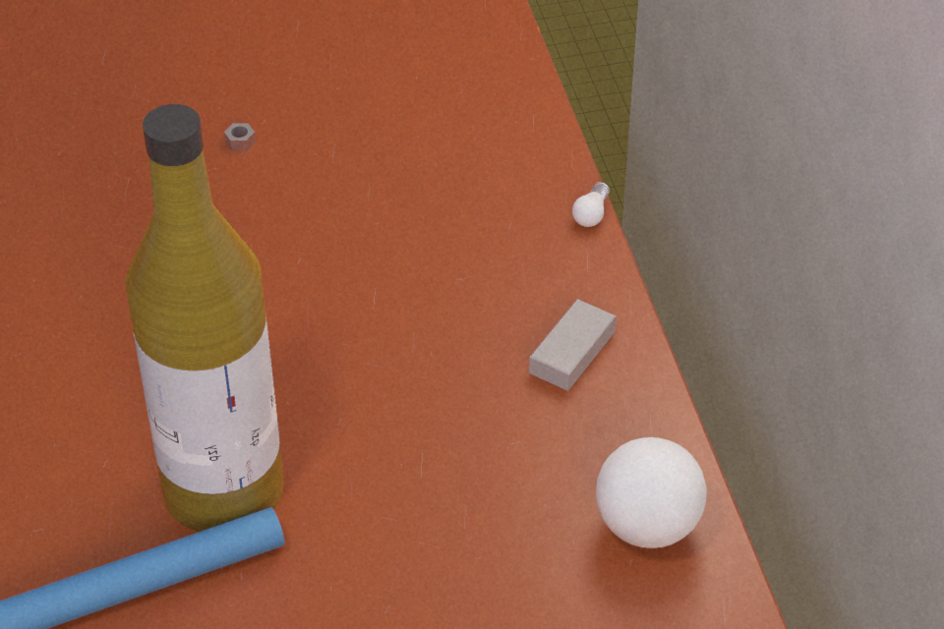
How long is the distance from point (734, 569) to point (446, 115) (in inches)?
17.90

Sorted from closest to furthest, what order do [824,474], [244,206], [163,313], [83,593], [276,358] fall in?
[163,313] → [83,593] → [276,358] → [244,206] → [824,474]

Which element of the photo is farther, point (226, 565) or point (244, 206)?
point (244, 206)

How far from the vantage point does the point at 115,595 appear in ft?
3.937

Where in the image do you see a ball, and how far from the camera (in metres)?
(651, 492), 1.199 metres

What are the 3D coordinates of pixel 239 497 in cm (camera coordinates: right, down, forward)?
(-14.1, 11.1, 123.2)

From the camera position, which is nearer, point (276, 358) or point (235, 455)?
point (235, 455)

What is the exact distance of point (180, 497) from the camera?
4.056ft

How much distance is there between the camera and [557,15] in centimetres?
277.9

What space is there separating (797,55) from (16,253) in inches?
24.83

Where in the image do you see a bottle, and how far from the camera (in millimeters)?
[202, 340], 1126 millimeters

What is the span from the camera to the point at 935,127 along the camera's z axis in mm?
1373

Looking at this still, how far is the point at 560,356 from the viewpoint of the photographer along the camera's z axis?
133.1cm

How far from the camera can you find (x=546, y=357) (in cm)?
133.0

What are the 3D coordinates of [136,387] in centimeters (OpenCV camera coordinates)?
(-22.0, 4.8, 133.5)

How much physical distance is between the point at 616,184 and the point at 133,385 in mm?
1291

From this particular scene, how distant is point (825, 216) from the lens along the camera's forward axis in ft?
5.311

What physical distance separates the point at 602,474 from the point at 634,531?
4.0 cm

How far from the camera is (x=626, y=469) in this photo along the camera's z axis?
1.208 meters
